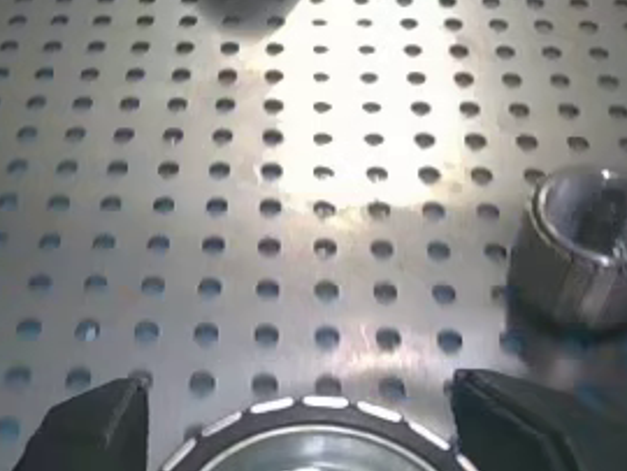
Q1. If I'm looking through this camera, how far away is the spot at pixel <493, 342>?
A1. Roughly 23.4 centimetres.

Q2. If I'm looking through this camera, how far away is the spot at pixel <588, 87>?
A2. Roughly 30.8 centimetres.

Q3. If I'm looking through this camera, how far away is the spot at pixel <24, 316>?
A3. Roughly 23.1 centimetres.

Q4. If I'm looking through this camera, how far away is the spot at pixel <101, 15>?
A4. Roughly 32.7 centimetres.

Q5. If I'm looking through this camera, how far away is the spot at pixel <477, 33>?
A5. Roughly 32.6 centimetres.

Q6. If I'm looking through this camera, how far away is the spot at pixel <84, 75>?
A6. Roughly 30.5 centimetres.

